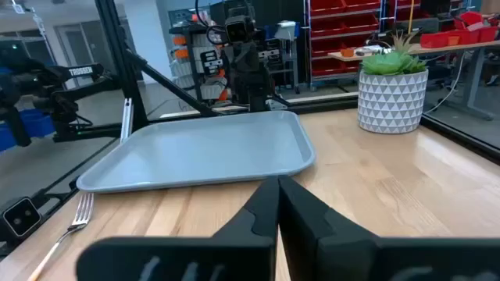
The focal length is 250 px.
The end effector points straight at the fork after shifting 28.2 centimetres left and 18.9 centimetres down.
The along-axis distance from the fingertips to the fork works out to 24.8 centimetres.
